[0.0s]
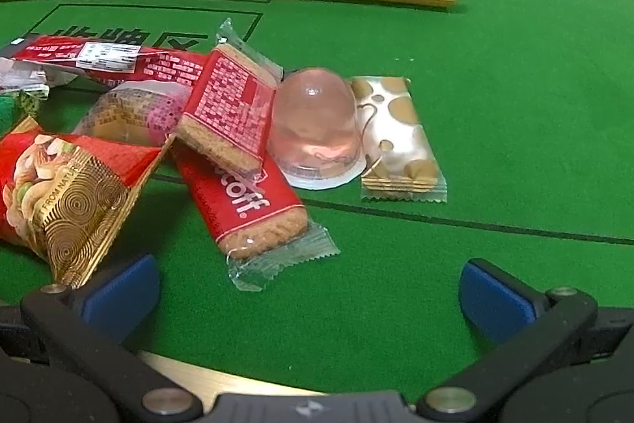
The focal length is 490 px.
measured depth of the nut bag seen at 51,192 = 0.134 meters
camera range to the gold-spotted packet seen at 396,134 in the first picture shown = 0.192 meters
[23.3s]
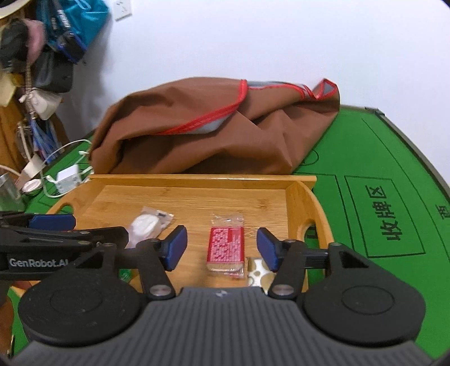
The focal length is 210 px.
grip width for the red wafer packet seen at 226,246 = 0.037 meters
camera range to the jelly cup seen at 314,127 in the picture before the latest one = 0.184 meters
